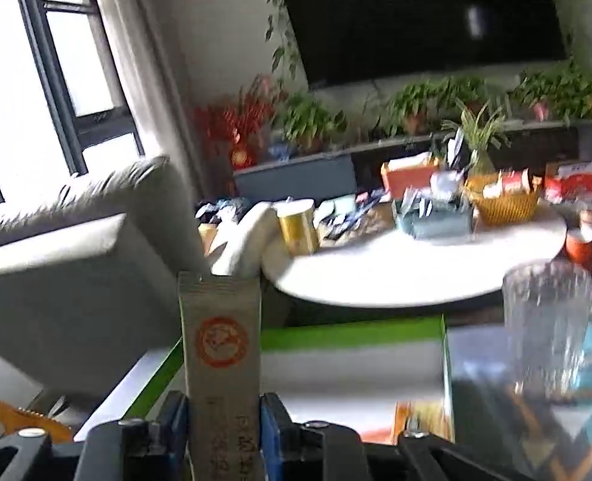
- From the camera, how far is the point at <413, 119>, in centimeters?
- 235.8 cm
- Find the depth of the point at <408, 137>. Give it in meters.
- 2.419 m
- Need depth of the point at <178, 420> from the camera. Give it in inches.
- 4.1 in
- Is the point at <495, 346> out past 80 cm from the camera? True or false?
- false
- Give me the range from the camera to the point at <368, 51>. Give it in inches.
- 95.9 in
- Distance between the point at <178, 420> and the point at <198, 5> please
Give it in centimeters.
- 284.4 cm
